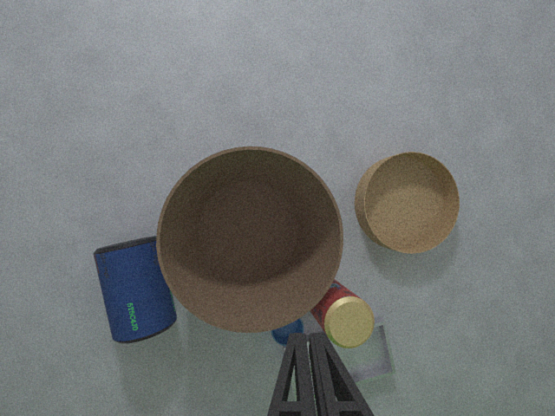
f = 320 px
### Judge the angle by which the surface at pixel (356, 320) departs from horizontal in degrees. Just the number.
0

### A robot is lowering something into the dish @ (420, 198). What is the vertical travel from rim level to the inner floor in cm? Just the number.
3

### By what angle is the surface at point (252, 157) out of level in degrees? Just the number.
81

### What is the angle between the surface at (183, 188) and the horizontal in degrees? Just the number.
82

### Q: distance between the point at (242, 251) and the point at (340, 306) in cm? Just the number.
16

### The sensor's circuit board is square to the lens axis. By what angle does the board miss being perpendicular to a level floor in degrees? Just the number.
83

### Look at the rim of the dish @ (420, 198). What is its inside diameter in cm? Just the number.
14

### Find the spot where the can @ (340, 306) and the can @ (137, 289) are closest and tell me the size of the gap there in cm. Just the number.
16

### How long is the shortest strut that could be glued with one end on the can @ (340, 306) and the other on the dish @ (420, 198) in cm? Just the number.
8

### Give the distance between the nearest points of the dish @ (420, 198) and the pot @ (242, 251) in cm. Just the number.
7

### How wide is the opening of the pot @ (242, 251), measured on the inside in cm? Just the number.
18

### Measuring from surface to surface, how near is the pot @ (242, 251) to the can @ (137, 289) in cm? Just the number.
3

